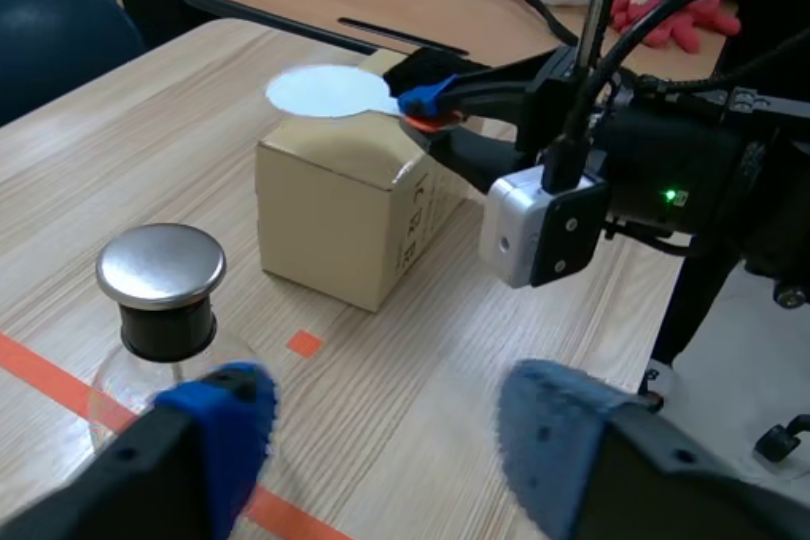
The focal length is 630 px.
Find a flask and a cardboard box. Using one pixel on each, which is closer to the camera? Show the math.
Flask: pixel (161, 271), depth ≈ 23.9 cm
Cardboard box: pixel (355, 201), depth ≈ 38.6 cm
Depths: 23.9 < 38.6
Closer to the camera: flask
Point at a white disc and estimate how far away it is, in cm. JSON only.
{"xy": [312, 90], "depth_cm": 36.0}
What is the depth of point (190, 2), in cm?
82.1
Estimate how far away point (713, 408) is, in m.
1.426
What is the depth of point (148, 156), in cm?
55.6
